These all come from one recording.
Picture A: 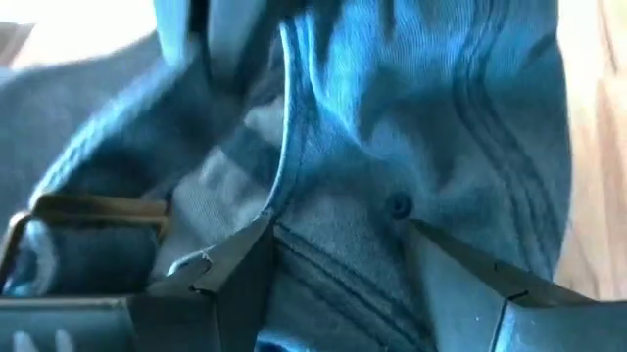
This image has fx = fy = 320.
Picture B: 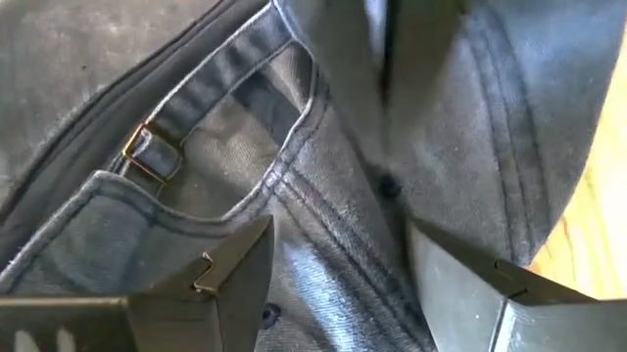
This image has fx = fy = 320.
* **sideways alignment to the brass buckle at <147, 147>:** Left 8 cm.
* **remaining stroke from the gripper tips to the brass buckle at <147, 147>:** 3 cm.
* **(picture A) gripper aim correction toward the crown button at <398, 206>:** Right 2 cm; up 1 cm.
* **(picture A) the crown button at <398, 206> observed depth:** 11 cm.
